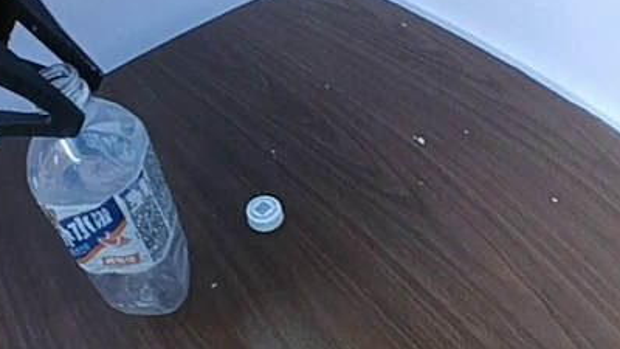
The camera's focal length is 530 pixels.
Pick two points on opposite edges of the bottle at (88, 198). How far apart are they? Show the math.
Actual size ≈ 7.2 cm
Edges: (48, 215), (161, 169)
Apparent size = √((161 − 48)² + (215 − 169)²) = 122 px
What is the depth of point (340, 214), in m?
0.441
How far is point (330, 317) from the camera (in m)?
0.386
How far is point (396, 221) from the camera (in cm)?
42.8
